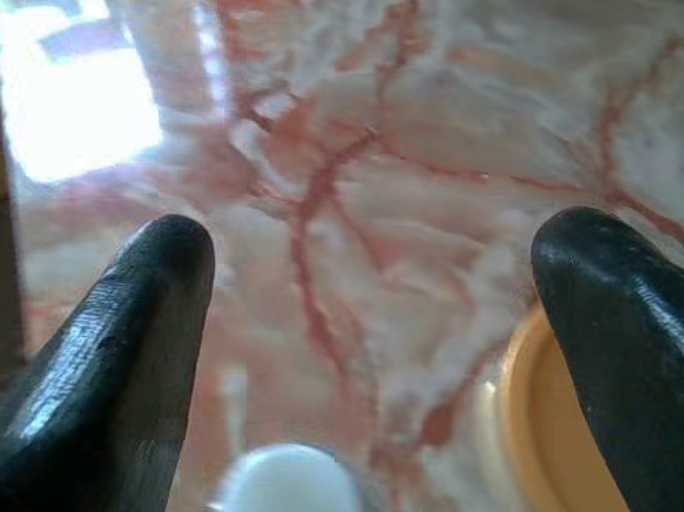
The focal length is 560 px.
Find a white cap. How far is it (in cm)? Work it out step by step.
Location: (286, 498)
Edges: (219, 497), (361, 497)
Span in pixels = 361 − 219 = 142 px
Physical span ≈ 2.8 cm
Distance from the camera = focal length × physical span ÷ span in pixels = 560 × 2.8 ÷ 142 = 11.0 cm
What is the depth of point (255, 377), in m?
0.258
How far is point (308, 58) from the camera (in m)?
0.407
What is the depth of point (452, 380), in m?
0.260
